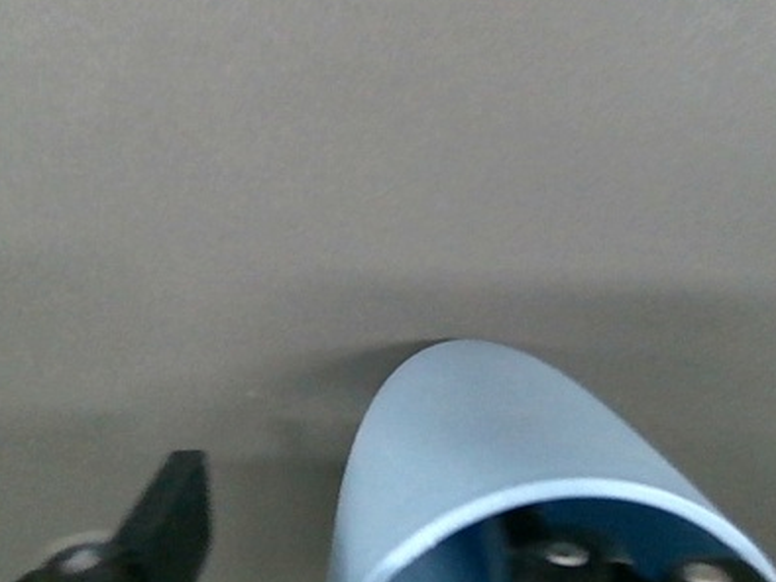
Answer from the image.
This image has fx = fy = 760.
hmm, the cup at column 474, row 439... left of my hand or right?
Pretty sure it's right.
